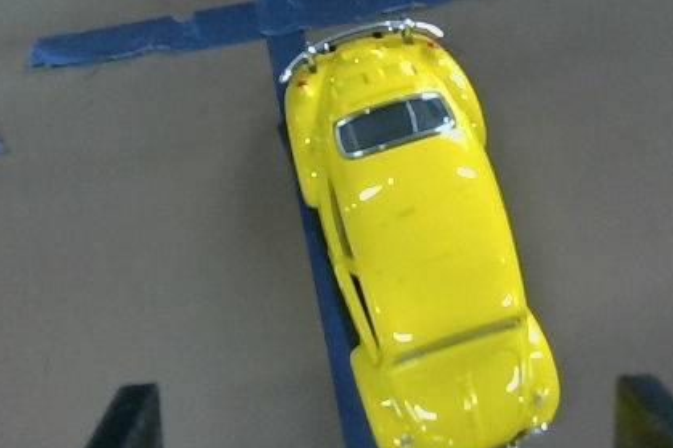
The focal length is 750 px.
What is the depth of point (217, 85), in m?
0.194
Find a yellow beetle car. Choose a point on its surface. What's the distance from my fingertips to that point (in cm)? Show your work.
Where the fingertips would meet: at (382, 395), depth ≈ 16.0 cm
Yellow beetle car: at (455, 368), depth ≈ 16.7 cm
Forward = object depth - fingertip depth = 16.7 - 16.0 = 0.7 cm
Right of the fingertips ≈ 1.7 cm
Down from the fingertips ≈ -0.4 cm
Distance = √(forward² + right² + down²) = √(0.7² + 1.7² + (-0.4)²) = 1.9 cm
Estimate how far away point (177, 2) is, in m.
0.192
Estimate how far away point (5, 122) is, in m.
0.191
